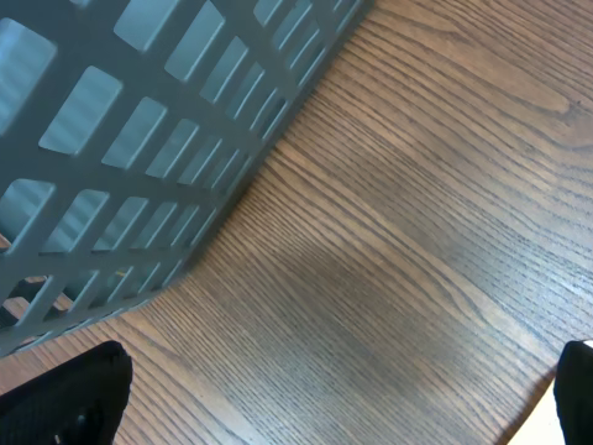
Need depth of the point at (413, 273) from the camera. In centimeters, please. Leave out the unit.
24.4
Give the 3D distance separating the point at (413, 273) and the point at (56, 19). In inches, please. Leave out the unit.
8.3
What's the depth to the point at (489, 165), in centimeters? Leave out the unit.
23.6
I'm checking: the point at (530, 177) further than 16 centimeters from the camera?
Yes.
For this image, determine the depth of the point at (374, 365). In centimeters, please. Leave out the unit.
24.5
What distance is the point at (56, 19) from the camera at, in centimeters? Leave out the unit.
9.4
